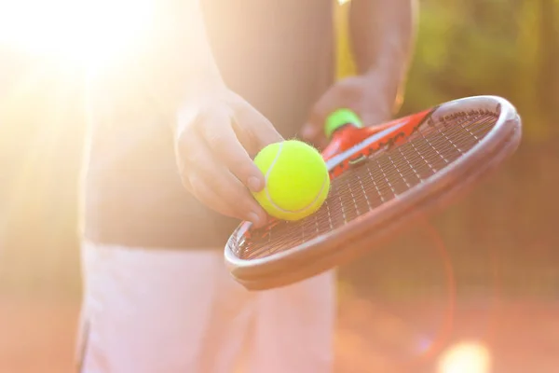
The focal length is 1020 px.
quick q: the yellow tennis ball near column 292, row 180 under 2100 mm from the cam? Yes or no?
yes

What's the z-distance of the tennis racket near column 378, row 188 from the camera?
847 mm, roughly.

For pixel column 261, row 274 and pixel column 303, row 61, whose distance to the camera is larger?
Probably pixel column 303, row 61.

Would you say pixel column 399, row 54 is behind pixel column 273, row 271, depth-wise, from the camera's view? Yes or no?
yes

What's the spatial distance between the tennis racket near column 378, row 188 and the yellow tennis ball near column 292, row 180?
roughly 73 mm

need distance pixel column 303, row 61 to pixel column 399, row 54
Close to 137 mm.

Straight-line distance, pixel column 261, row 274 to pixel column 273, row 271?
That's roughly 10 mm.

